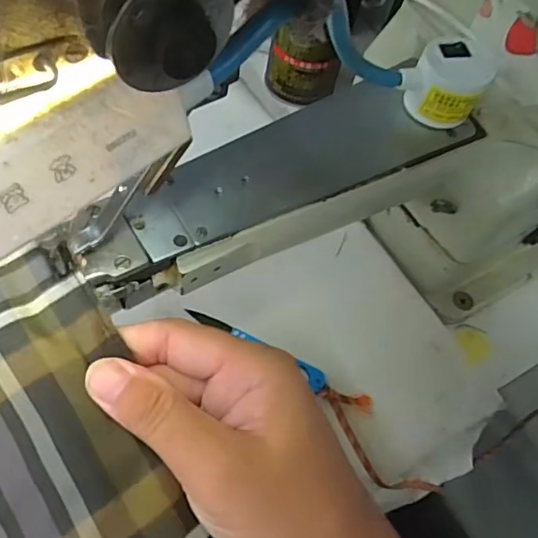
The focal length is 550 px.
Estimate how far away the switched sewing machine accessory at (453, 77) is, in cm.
28.5
